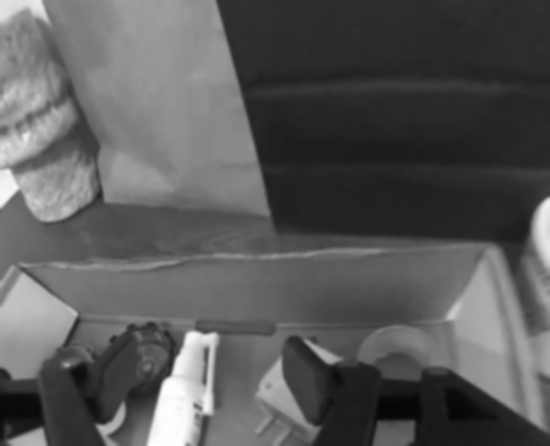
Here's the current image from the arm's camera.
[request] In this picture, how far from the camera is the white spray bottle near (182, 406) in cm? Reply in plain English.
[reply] The z-distance from the camera to the white spray bottle near (182, 406) is 21.2 centimetres.
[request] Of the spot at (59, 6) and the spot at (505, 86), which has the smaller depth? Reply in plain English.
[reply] In the comparison between the spot at (59, 6) and the spot at (505, 86), the closer to the camera is the spot at (505, 86).
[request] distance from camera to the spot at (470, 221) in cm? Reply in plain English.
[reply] Judging by eye, the spot at (470, 221) is 29.5 centimetres from the camera.
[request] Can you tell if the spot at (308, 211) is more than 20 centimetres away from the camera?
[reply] Yes
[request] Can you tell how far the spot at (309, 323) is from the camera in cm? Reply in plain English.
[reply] The depth of the spot at (309, 323) is 26.5 centimetres.
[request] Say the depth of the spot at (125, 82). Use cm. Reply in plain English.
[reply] The estimated depth of the spot at (125, 82) from the camera is 34.3 centimetres.
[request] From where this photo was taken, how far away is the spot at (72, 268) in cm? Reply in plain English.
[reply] The z-distance from the camera to the spot at (72, 268) is 26.7 centimetres.
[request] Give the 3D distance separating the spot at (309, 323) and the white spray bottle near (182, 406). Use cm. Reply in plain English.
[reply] The vector from the spot at (309, 323) to the white spray bottle near (182, 406) has a length of 9.9 centimetres.
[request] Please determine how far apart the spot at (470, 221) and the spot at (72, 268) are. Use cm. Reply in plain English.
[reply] The estimated distance from the spot at (72, 268) to the spot at (470, 221) is 29.9 centimetres.
